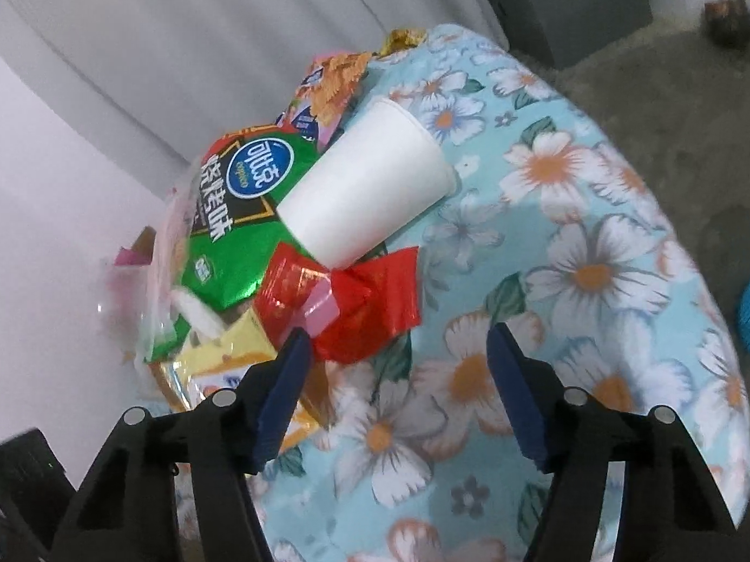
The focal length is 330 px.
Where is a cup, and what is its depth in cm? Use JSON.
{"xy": [386, 170], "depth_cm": 15.7}
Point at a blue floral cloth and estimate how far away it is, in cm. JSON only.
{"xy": [421, 494], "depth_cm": 11.7}
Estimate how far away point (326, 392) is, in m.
0.175
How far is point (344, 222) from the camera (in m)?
0.161
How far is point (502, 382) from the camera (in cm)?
9.4
